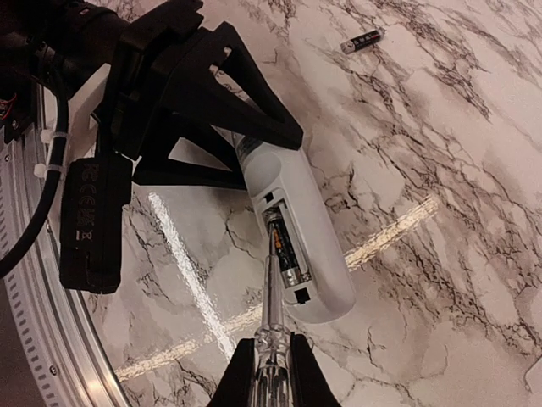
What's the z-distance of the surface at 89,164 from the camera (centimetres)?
9.8 cm
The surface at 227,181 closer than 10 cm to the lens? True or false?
false
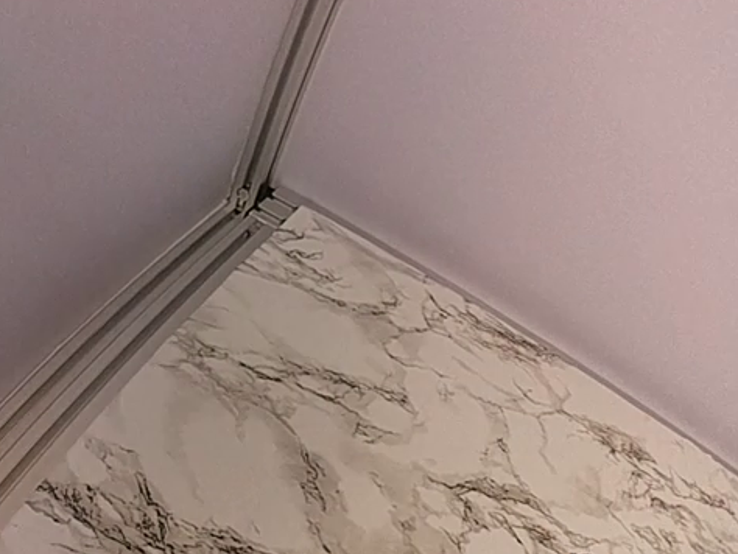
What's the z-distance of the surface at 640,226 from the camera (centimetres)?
45.3 cm
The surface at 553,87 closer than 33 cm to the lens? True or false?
false
